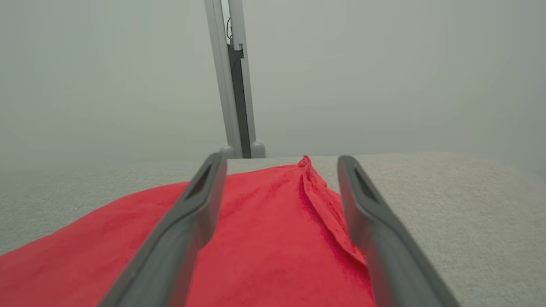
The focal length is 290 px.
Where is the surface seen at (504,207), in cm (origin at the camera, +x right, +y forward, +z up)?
(24.9, 28.5, -5.7)

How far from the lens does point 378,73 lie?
703 mm

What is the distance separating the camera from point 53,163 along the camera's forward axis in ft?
2.759

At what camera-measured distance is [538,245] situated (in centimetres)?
23.2

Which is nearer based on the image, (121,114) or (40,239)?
(40,239)

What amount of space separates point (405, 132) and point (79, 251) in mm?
749

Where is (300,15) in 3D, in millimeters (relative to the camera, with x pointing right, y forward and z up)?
(63, 664, 314)

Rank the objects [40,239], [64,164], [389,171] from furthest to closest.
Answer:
[64,164]
[389,171]
[40,239]

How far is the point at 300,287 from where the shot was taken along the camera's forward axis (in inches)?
8.06

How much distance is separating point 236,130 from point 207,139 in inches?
3.26

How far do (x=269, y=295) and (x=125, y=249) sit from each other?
13.8cm

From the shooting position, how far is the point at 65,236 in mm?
267

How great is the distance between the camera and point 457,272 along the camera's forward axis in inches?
8.42

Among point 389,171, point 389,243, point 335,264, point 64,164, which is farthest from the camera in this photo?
point 64,164

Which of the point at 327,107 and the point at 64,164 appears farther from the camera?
the point at 64,164

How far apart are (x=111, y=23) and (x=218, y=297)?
713mm

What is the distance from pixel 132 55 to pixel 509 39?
0.904 meters

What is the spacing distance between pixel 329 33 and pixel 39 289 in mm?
676

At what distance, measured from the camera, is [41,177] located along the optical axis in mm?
444

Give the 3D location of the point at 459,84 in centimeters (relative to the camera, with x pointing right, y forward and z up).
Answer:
(46.9, 69.8, 17.4)

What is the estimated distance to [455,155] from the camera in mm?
416

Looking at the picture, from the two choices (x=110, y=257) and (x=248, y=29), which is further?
(x=248, y=29)

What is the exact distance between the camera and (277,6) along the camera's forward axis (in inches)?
26.00
